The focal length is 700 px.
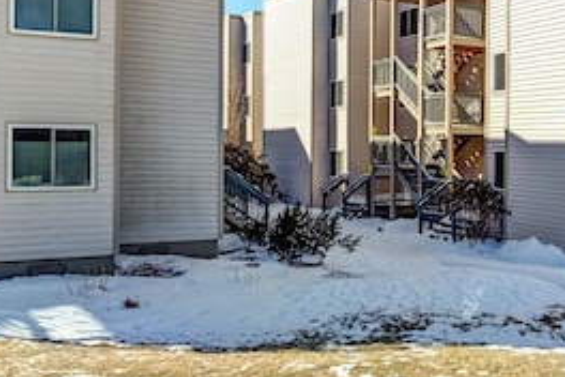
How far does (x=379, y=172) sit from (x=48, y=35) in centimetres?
1634

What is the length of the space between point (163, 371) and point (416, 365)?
9.55ft

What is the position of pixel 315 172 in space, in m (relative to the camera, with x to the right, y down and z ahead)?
(1.59, -0.78, 31.86)

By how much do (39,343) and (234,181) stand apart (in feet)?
29.5

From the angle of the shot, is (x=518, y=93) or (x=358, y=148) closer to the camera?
(x=518, y=93)

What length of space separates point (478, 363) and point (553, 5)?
40.7 feet

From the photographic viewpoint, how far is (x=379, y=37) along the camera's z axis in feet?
97.7

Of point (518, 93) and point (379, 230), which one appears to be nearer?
point (518, 93)

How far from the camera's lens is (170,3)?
53.6 feet

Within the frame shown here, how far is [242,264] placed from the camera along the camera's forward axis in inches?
610

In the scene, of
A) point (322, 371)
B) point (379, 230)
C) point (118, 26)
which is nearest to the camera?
point (322, 371)

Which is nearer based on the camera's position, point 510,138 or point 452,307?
point 452,307

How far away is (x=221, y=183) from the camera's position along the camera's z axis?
55.8 ft

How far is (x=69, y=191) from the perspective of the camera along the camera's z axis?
1461cm

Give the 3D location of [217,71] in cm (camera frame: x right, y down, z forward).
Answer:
(-151, -281, 1688)

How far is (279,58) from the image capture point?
34363mm

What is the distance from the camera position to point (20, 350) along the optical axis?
9.79m

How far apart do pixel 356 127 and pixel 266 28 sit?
8.81m

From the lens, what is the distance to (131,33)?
52.8 ft

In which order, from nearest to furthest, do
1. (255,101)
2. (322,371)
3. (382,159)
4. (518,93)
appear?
(322,371), (518,93), (382,159), (255,101)

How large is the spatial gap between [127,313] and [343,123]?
19679 millimetres

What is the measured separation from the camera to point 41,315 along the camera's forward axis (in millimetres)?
11863

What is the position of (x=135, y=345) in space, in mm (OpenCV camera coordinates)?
(-1928, 2091, 10286)
